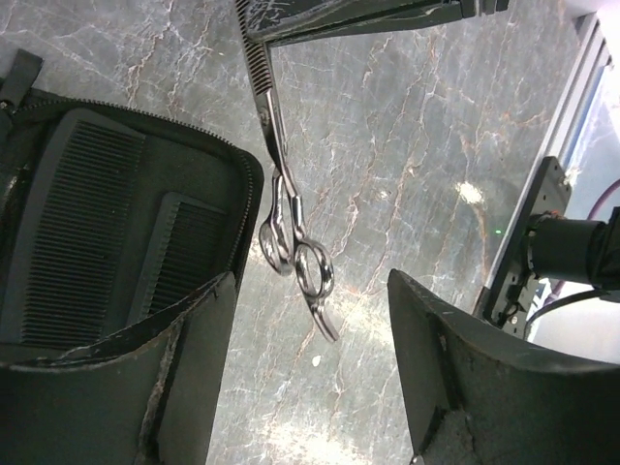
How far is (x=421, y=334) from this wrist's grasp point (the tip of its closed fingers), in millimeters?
56

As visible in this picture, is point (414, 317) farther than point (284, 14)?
No

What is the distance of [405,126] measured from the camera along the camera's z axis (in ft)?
0.94

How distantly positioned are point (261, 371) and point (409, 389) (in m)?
0.13

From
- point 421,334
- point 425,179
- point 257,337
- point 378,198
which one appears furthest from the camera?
point 425,179

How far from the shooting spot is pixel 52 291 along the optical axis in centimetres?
14.9

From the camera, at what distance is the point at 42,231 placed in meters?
0.15

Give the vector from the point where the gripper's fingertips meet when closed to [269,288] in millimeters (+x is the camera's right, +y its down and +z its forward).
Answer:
(-26, 14, 81)

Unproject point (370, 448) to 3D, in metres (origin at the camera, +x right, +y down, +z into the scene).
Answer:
(0.043, 0.167, 0.294)

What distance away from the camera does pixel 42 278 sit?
0.15 m

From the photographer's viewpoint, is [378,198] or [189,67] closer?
[189,67]

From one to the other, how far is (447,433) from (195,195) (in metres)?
0.13

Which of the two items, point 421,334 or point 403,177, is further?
point 403,177

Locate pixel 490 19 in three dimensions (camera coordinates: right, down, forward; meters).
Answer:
(0.159, -0.195, 0.342)

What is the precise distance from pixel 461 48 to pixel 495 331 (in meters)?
0.30

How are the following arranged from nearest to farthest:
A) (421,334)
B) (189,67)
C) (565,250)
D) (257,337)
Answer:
(421,334) → (189,67) → (257,337) → (565,250)

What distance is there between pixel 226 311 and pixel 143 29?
141mm

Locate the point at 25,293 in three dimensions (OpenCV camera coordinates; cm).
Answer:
(-11.3, 2.3, 14.6)

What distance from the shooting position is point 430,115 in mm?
303

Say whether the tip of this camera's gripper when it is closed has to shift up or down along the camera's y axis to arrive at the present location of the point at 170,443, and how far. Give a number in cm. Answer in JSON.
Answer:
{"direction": "down", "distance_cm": 2.8}

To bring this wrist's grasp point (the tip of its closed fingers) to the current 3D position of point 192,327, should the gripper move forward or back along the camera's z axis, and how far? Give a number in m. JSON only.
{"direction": "back", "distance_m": 0.051}

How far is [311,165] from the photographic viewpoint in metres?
0.24

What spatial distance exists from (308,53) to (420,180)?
0.13m

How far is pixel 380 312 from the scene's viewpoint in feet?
0.94

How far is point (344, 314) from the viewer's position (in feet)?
0.88

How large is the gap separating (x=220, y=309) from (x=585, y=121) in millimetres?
537

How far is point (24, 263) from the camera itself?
14.5cm
